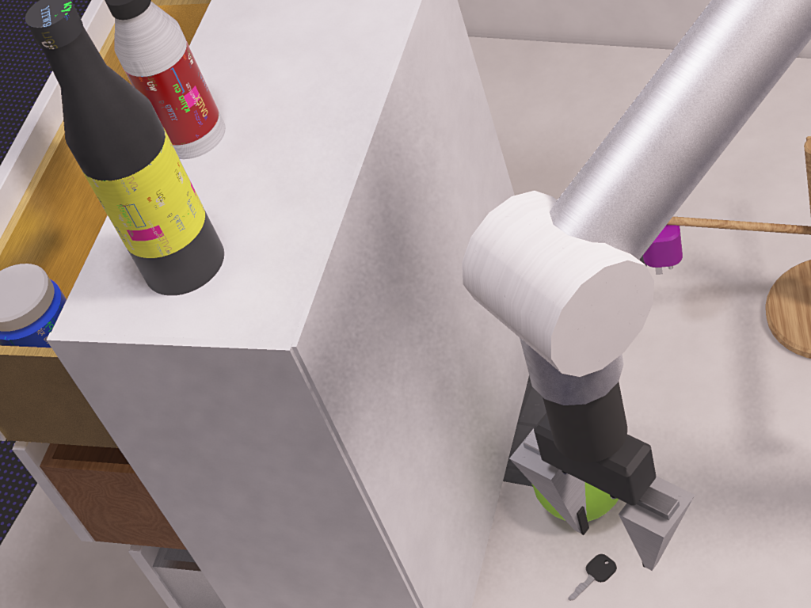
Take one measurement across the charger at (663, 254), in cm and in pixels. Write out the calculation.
Actual size: about 4.0 cm
Edges: (654, 267), (680, 234)
Size in the image = sqrt((680 - 654)^2 + (267 - 234)^2) = 42 px
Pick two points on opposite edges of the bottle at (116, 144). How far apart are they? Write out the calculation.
Actual size: about 5.8 cm
Edges: (79, 164), (160, 122)
Size in the image = sqrt((160 - 79)^2 + (164 - 122)^2) = 91 px
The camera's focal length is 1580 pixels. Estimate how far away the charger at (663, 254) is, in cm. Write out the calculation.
Depth = focal length * actual size / size in the image = 1580 * 4.0 / 42 = 150.5 cm
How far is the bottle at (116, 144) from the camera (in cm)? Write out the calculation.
Depth = focal length * actual size / size in the image = 1580 * 5.8 / 91 = 100.7 cm
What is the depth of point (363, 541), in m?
1.22
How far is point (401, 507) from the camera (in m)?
1.23
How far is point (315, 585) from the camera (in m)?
1.30
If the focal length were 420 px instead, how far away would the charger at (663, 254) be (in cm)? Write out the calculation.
Depth = focal length * actual size / size in the image = 420 * 4.0 / 42 = 40.0 cm
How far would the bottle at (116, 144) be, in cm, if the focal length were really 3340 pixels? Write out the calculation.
Depth = focal length * actual size / size in the image = 3340 * 5.8 / 91 = 212.9 cm
